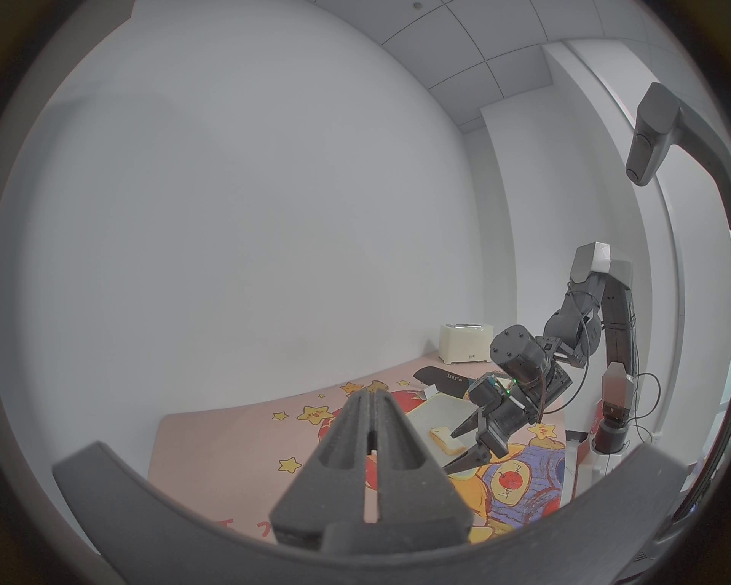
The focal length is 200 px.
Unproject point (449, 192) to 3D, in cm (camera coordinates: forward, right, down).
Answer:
(122.7, 58.7, -69.4)

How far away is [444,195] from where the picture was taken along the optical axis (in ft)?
3.79

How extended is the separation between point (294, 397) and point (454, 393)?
437 millimetres

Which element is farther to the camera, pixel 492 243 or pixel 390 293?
pixel 492 243

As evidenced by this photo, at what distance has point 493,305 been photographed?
154.3 centimetres

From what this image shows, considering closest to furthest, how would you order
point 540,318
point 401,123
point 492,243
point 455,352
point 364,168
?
point 364,168, point 455,352, point 401,123, point 540,318, point 492,243

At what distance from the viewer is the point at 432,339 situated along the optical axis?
975 millimetres

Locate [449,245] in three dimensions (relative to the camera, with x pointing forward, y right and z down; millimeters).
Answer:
(1140, 513, -281)

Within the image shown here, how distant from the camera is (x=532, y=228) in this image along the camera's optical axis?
1.19m

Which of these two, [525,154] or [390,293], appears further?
[525,154]

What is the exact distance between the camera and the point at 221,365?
15.04 inches

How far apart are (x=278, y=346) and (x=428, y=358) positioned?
0.67m

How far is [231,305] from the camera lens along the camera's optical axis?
1.340ft

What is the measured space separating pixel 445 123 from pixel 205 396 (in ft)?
7.75

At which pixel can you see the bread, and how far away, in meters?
(445,438), 0.305 meters

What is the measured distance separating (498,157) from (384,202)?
1490 millimetres

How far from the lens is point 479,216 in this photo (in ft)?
5.41

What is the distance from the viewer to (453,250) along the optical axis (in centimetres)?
118.2
